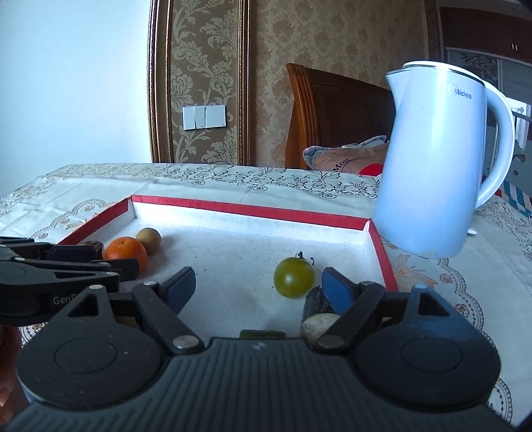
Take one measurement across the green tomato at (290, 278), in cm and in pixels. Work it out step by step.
Actual span ≈ 3.5 cm
Edges: (274, 286), (313, 268)
Span in the image = √((313 - 274)² + (286 - 268)²) = 43 px
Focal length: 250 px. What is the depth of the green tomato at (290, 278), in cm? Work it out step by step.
Distance = focal length · actual span / span in the image = 250 · 3.5 / 43 = 20.3 cm
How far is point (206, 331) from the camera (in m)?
0.17
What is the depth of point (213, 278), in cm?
22.2
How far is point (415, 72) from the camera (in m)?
0.21
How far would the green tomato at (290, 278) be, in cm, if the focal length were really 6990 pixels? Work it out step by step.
Distance = focal length · actual span / span in the image = 6990 · 3.5 / 43 = 569.0 cm
